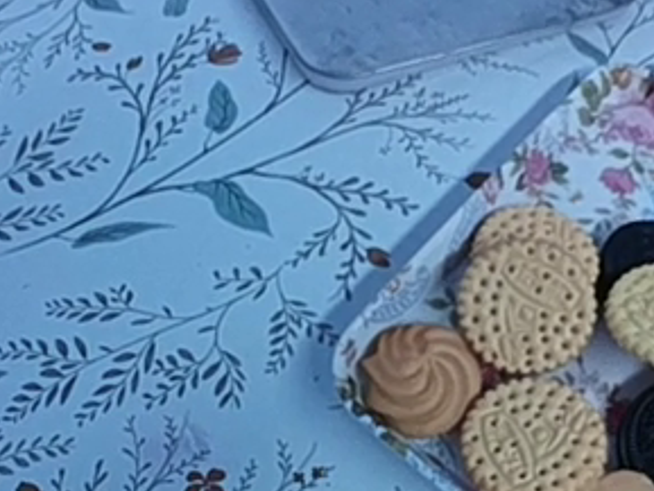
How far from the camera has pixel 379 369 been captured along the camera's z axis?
9.95 inches

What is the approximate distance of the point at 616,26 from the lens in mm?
368

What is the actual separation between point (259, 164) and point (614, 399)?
168 mm

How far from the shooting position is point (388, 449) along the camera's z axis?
0.254 meters

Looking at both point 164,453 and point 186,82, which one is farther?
point 186,82

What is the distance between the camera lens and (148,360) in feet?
0.894

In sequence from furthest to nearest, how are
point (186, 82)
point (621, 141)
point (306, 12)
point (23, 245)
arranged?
point (306, 12), point (186, 82), point (621, 141), point (23, 245)

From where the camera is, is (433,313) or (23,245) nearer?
(433,313)

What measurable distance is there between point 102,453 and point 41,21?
0.772ft

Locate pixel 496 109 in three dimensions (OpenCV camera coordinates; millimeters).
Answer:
(75, -61, 335)

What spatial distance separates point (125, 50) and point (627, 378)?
26.8cm

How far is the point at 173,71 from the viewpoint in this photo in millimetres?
349

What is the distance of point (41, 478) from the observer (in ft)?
0.816

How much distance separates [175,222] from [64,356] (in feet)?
0.226

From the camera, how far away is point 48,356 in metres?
0.274

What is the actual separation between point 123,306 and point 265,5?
0.561 ft

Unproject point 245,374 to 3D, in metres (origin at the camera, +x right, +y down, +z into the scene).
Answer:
(-0.029, 0.045, 0.269)

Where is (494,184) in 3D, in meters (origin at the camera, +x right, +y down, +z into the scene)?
(0.064, -0.024, 0.293)

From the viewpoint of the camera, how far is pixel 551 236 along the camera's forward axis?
28.1cm

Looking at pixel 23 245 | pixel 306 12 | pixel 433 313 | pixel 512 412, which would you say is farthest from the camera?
pixel 306 12

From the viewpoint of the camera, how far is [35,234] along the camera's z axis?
30.3 centimetres

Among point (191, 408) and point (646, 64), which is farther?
point (646, 64)

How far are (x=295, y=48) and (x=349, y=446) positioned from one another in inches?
7.24
